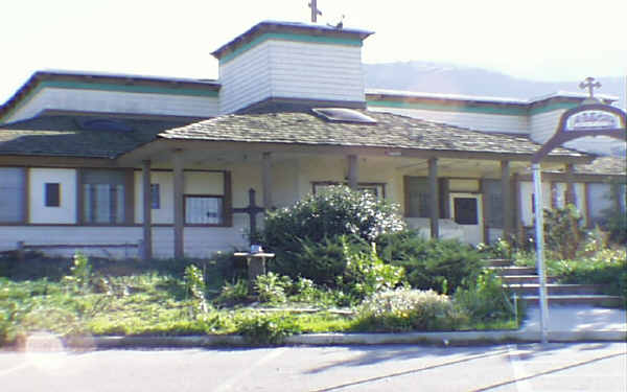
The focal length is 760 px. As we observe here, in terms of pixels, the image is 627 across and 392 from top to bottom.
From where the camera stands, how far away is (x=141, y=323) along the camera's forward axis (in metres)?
11.1

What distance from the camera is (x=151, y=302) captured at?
497 inches

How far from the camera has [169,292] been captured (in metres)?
13.4

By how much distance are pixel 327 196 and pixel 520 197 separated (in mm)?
10825

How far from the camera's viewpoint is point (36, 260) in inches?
671

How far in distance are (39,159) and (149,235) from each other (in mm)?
3321

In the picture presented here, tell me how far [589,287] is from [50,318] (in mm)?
9688

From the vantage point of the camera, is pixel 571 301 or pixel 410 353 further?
pixel 571 301

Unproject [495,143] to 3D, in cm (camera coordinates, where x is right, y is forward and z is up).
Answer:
(479, 2008, 137)

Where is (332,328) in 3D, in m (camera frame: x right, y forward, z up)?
(0.28, 10.94, -1.90)

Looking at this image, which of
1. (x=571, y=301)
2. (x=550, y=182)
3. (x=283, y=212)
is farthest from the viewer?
(x=550, y=182)

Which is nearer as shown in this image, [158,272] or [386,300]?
[386,300]

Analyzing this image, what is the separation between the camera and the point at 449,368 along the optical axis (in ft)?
29.1

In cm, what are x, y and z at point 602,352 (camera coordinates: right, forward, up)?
(370, 980, -201)

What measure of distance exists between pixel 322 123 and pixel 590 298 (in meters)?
8.39

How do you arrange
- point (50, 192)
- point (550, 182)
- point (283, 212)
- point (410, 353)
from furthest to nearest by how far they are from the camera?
point (550, 182), point (50, 192), point (283, 212), point (410, 353)

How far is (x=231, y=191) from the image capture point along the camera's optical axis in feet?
69.3

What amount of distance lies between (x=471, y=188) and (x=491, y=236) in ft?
5.27

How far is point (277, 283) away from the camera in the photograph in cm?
1334

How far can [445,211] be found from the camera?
75.1 ft

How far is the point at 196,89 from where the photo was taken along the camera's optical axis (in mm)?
24141

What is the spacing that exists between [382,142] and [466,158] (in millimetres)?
2249
